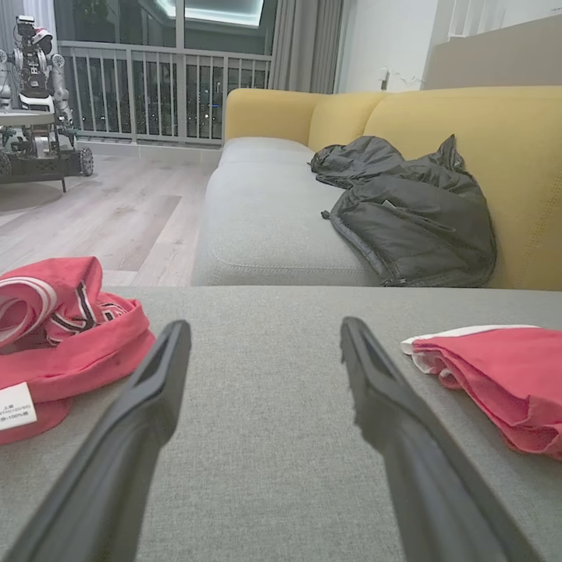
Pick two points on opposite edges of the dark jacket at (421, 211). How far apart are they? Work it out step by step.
Actual size ≈ 32.2 cm
Edges: (323, 212), (487, 211)
Size in pixels = √((487 − 323)² + (212 − 211)²) = 164 px
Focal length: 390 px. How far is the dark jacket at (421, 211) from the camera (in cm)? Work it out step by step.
Distance = focal length × actual size ÷ size in pixels = 390 × 32.2 ÷ 164 = 76.6 cm
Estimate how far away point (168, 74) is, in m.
3.49
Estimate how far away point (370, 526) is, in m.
0.22
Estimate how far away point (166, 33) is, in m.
3.40
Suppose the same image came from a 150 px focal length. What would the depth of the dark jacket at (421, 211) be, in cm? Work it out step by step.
Distance = focal length × actual size ÷ size in pixels = 150 × 32.2 ÷ 164 = 29.5 cm
